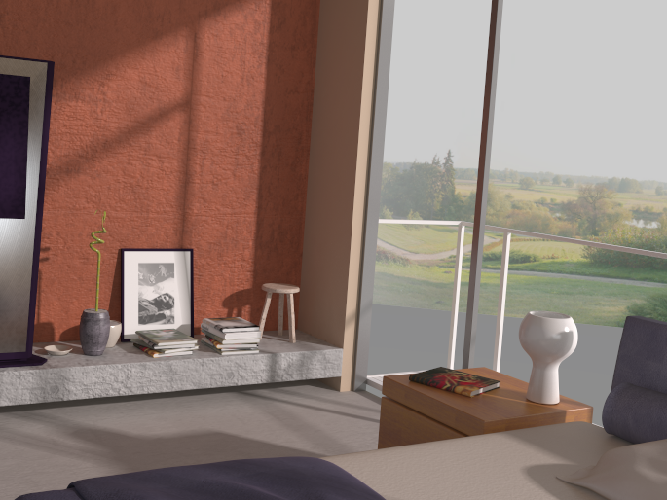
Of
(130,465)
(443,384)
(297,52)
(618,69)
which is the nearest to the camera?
(443,384)

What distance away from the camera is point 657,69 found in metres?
21.0

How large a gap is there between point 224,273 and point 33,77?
1779 millimetres

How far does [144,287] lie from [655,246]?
18606 mm

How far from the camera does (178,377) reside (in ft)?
15.9

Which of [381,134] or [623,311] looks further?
[623,311]

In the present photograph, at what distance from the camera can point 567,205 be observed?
21639mm

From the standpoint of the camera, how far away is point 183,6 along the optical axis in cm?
516

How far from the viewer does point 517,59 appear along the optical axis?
70.3 ft

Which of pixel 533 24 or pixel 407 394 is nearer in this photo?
pixel 407 394

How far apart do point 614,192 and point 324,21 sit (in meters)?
17.3

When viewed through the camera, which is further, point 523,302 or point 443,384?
point 523,302

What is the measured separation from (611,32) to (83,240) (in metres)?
18.8

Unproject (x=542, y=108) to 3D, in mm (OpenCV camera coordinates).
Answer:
(5220, -3536, 21469)

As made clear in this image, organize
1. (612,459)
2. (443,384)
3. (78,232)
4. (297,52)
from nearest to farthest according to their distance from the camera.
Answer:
(612,459)
(443,384)
(78,232)
(297,52)

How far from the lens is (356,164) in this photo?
208 inches

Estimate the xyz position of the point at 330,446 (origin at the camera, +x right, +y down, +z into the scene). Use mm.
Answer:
(-16, 991, 4417)

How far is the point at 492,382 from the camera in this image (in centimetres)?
356

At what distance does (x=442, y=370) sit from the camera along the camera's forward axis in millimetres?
3712

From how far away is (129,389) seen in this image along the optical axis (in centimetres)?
470

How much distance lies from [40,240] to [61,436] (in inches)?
39.7

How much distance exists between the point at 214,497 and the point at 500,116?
20.3 metres

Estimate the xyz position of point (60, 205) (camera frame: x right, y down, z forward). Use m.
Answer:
(-1.57, -0.26, 4.94)
